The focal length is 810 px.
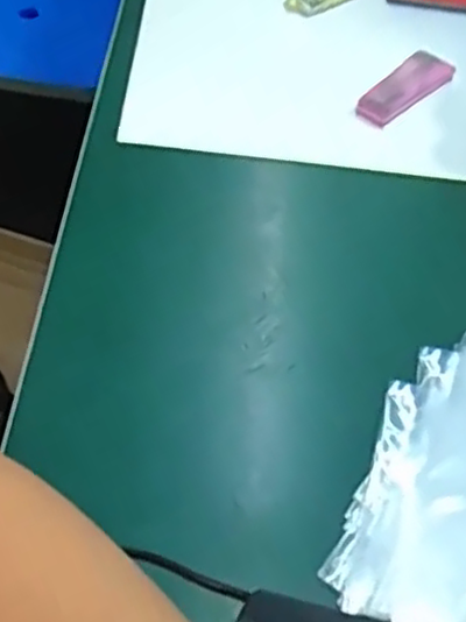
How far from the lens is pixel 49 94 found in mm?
669

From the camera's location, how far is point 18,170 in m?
0.736

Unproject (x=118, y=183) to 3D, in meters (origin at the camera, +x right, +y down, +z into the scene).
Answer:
(-0.074, -0.082, 0.516)

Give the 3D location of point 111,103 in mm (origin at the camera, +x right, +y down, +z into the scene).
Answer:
(-77, -131, 509)

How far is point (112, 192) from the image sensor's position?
0.521m

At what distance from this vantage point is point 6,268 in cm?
79.5

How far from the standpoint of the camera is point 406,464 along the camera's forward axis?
0.379 metres

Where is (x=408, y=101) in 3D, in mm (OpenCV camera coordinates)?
(116, -140, 543)

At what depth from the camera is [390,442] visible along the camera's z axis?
1.252ft

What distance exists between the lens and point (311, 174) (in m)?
0.517

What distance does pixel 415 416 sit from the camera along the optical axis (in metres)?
0.395

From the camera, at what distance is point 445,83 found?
0.564 m
